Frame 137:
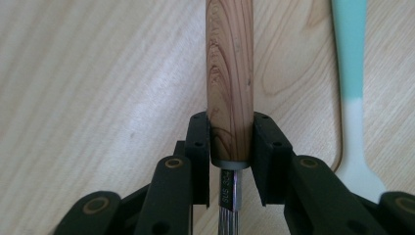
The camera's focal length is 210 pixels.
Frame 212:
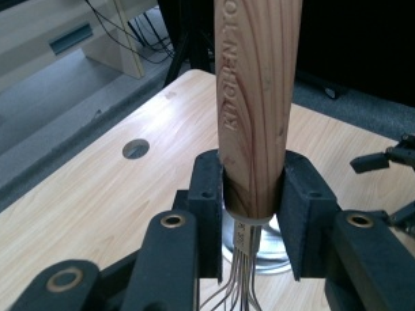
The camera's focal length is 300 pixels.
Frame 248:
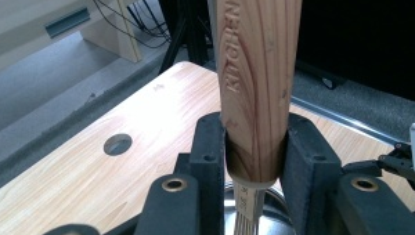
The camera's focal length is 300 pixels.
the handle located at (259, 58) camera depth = 7.7 centimeters.
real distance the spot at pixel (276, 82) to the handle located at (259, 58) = 0.8 centimeters.
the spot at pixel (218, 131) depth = 9.0 centimeters.
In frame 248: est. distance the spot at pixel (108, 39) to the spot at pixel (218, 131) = 182.2 centimeters.
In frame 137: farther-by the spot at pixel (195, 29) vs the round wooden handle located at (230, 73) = 3.0 centimeters.
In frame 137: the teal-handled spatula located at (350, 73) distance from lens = 11.1 centimeters.
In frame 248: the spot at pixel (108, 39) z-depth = 176.0 centimeters.
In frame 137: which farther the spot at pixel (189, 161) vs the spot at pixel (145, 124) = The spot at pixel (145, 124).
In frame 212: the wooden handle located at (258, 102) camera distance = 7.8 centimeters.
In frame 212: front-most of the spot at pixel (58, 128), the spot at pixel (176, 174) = The spot at pixel (176, 174).
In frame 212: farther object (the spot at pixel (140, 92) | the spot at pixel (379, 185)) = The spot at pixel (140, 92).
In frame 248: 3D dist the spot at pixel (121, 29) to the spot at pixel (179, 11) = 37.4 centimeters.
